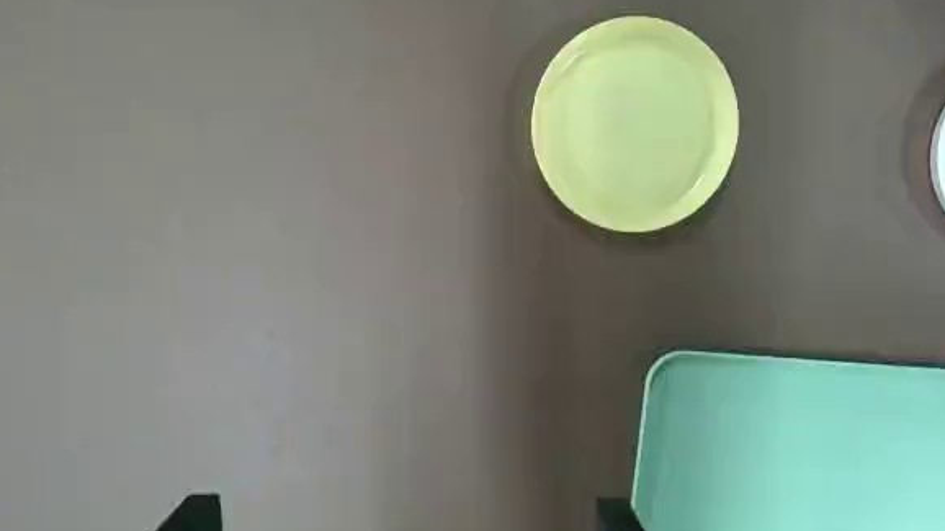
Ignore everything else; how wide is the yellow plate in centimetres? 18.6
